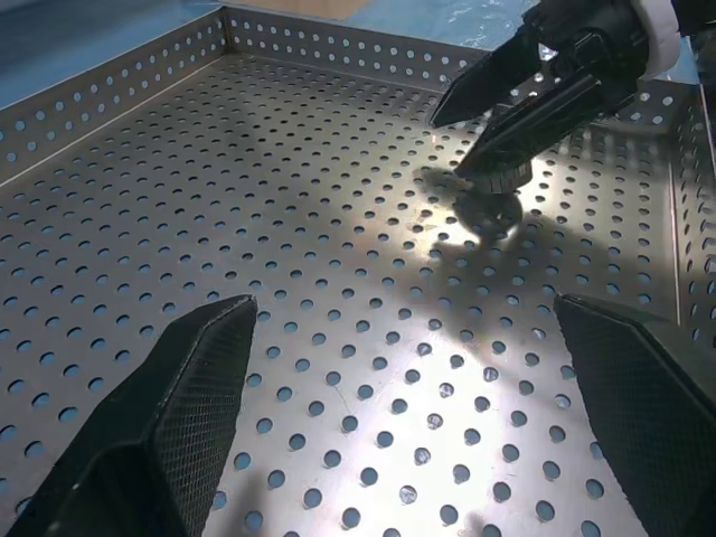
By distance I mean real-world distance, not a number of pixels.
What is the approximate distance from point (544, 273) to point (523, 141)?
0.07m

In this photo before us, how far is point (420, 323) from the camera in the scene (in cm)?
20.6

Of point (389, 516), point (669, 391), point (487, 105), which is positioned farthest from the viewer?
point (487, 105)

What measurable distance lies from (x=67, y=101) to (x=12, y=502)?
0.868 feet

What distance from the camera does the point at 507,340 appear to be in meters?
0.20

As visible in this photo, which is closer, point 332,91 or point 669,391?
point 669,391

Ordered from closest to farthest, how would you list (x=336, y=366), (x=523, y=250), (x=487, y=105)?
(x=336, y=366), (x=523, y=250), (x=487, y=105)

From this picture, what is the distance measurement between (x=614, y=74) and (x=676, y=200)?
10.9cm

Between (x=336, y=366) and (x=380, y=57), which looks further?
(x=380, y=57)

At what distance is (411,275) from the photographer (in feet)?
0.75

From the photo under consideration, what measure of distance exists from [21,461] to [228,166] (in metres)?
0.20

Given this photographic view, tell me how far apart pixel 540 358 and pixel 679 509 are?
13.4 centimetres

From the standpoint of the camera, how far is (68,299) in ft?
0.71

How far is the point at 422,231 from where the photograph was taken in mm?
252

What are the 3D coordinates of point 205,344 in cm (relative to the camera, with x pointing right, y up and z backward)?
(-2.7, -1.3, -7.6)

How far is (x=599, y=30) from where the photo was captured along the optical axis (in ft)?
0.65

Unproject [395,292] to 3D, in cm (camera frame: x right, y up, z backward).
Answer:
(1.8, -1.2, -22.0)

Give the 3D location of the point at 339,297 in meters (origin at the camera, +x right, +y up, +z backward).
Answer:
(-0.010, -0.014, -0.217)

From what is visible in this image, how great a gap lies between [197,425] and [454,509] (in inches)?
4.57

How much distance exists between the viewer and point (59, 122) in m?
0.30

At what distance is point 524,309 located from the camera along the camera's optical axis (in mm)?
213

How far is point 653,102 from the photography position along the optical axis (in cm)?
31.6

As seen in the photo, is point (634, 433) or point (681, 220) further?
point (681, 220)
